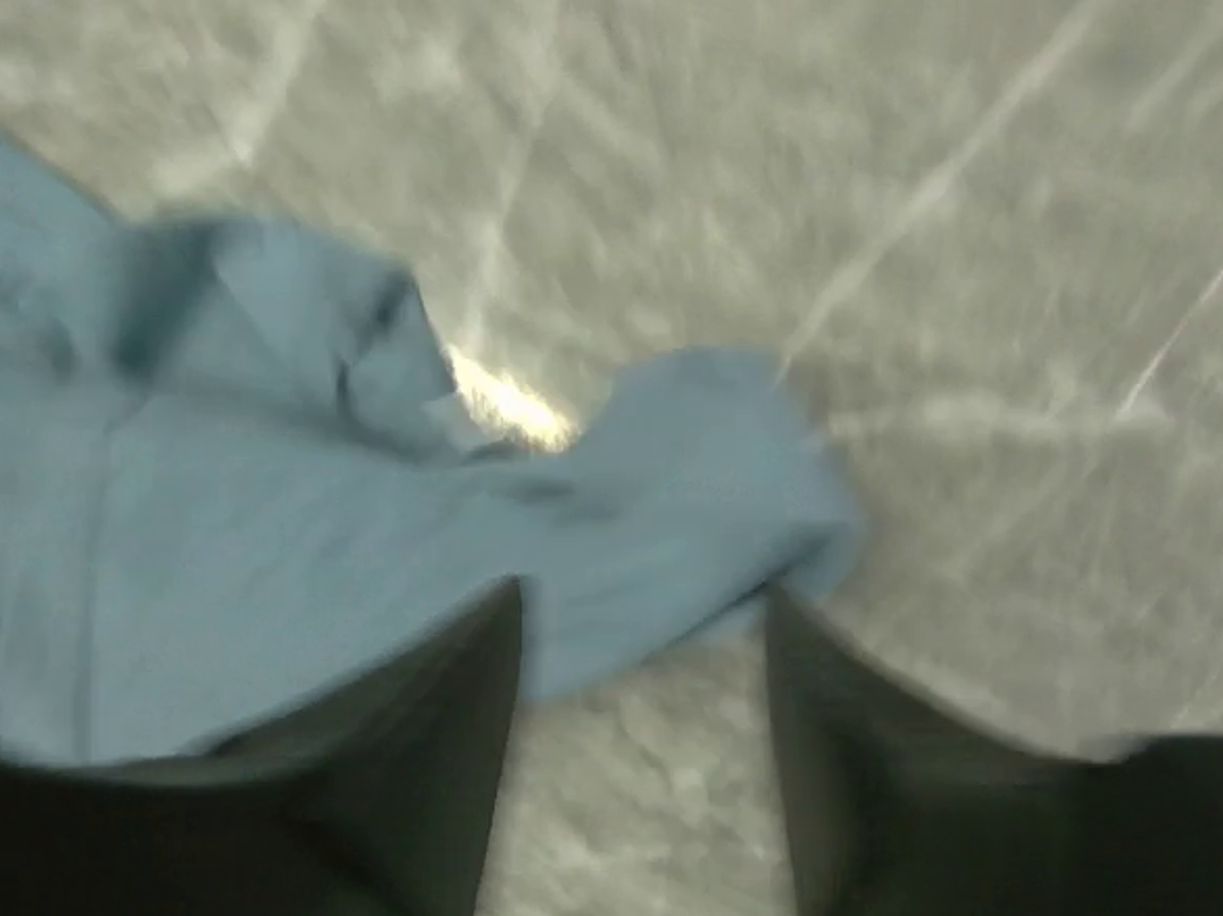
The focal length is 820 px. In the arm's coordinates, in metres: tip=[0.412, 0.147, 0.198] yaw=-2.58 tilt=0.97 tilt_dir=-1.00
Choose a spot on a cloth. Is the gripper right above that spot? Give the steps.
Cloth: at (247, 491)
Where the gripper would land: (667, 584)
Error right in the image: about -0.167 m
Error up in the image: about 0.037 m
Image right, in the arm's axes = (cos(yaw), sin(yaw)) = (cos(-2.58), sin(-2.58)) = (-0.846, -0.533)
Image up, in the arm's axes = (-sin(yaw), cos(yaw)) = (0.533, -0.846)
Move = error right * image right + error up * image up = -0.167 * (-0.846, -0.533) + 0.037 * (0.533, -0.846) = (0.161, 0.058) m
Goal = tip + move = (0.412, 0.147) + (0.161, 0.058) = (0.573, 0.205) m
Distance to move = sqrt(0.161^2 + 0.058^2) = 0.171 m
Lined up (within 0.02 m)? 0.171 >= 0.02, so no
